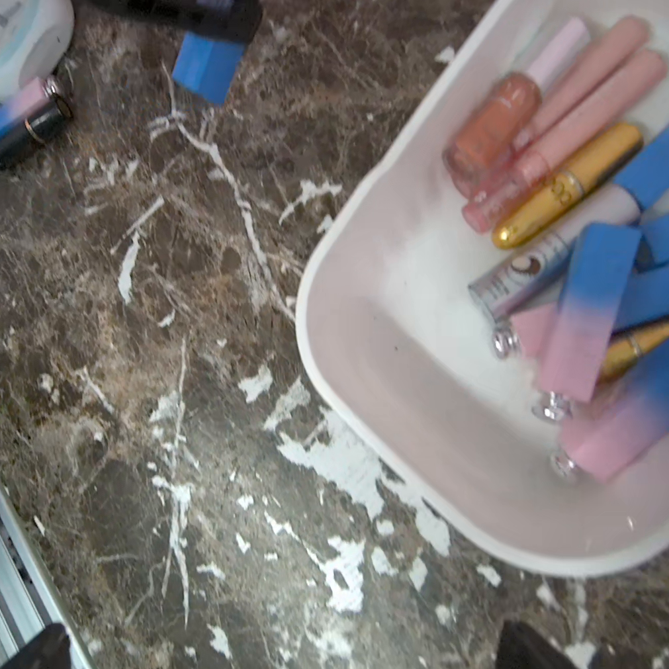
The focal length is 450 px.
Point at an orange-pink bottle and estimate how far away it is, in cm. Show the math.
Position in the image: (480, 146)
Edge pixels: (495, 85), (533, 115)
Span in the image = sqrt((533 - 495)^2 + (115 - 85)^2) = 48 px
True span ≈ 2.2 cm
Distance = focal length * true span / span in the image = 450 * 2.2 / 48 = 20.6 cm
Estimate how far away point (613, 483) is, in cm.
19.4
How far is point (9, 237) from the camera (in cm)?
37.2
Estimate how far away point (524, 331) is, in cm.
21.2
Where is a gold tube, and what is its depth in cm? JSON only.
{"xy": [634, 342], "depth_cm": 19.9}
